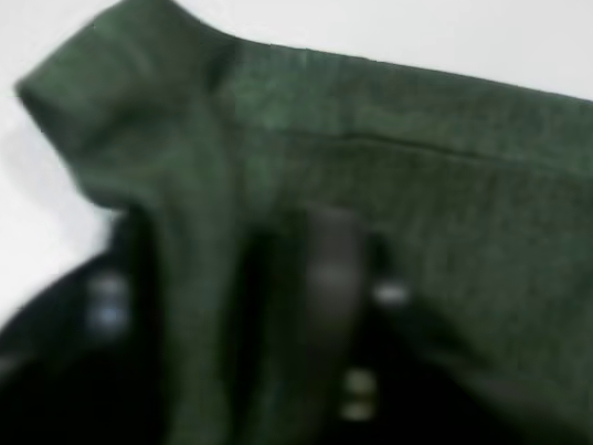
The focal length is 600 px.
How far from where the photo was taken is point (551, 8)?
0.15 m

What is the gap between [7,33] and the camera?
12.1 centimetres

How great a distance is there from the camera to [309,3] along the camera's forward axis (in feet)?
0.45

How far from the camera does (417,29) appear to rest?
139 mm

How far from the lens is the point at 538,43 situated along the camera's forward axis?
0.473 ft

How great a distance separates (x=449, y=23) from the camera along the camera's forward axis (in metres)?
0.14

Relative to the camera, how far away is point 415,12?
0.460 ft
